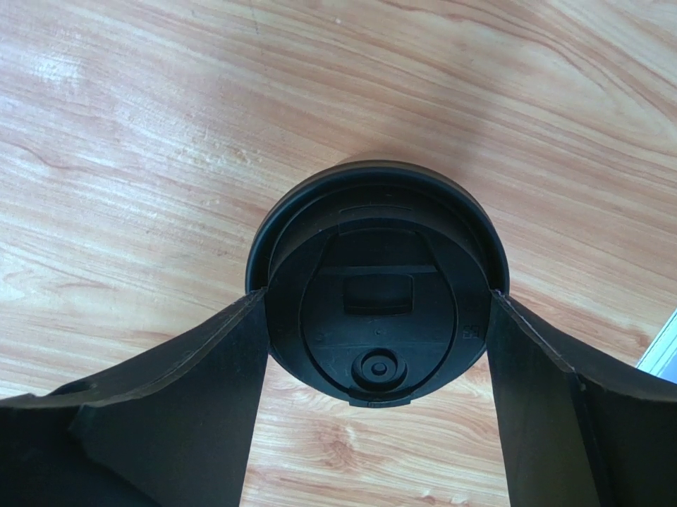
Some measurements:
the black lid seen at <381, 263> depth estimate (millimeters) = 135
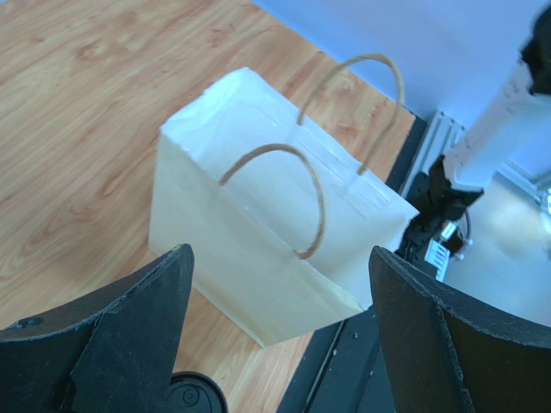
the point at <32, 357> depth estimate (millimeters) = 55
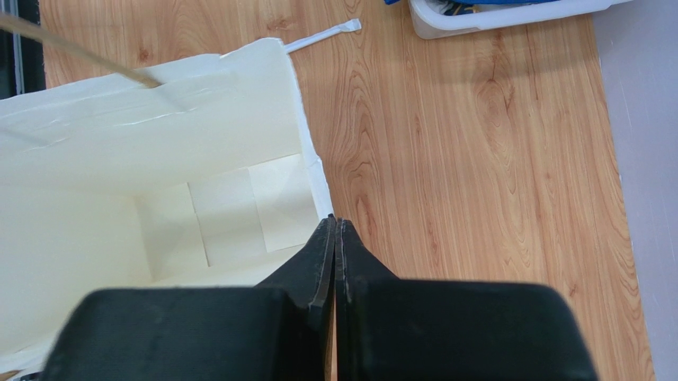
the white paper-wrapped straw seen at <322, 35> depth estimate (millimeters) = 429
